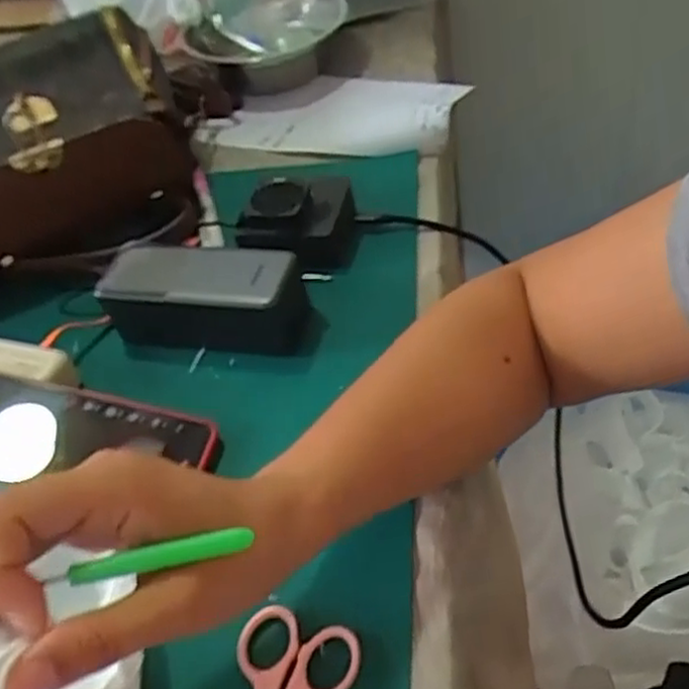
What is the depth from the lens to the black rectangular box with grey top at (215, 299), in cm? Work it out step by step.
Edges: (95, 291), (309, 305)
Real span across the view: about 14.3 cm
Span in pixels = sqrt((309 - 95)^2 + (305 - 291)^2) = 214 px
Focal length: about 740 px
Distance = focal length * real span / span in pixels = 740 * 14.3 / 214 = 49.4 cm
